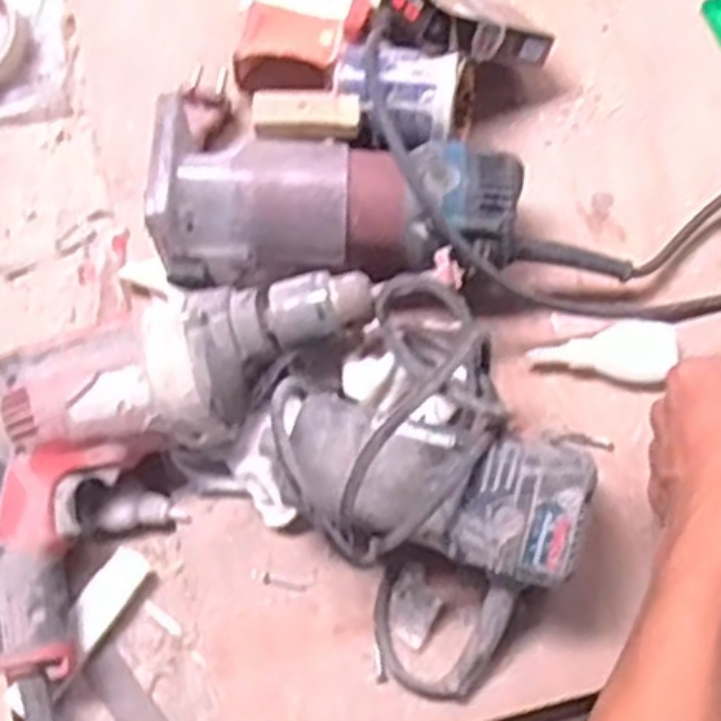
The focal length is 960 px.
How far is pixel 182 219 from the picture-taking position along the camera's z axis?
0.548 m

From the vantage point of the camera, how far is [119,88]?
657mm

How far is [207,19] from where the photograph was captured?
65.5cm

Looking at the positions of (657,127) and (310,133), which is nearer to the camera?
(310,133)

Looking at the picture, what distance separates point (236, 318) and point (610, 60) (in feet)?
1.034

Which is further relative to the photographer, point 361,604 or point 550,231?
point 550,231

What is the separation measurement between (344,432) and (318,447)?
0.052ft

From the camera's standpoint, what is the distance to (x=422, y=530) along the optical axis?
499 millimetres

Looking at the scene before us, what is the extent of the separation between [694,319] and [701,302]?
0.037 feet

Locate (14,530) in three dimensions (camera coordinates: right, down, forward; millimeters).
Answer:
(-193, 95, 541)

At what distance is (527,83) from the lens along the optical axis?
639mm

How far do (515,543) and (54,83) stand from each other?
1.442 feet

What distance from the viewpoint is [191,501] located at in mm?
574

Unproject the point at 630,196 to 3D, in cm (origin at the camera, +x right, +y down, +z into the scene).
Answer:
(17.4, -10.5, 61.8)

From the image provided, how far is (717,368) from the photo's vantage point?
0.505m

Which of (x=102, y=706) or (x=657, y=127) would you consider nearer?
(x=102, y=706)

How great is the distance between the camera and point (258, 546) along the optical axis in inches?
22.29

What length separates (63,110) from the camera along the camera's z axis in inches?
25.96

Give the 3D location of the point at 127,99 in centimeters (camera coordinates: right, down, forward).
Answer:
(-15.8, -17.6, 65.3)

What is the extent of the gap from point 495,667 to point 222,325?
0.242 metres

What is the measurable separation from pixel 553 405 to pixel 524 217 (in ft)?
0.402
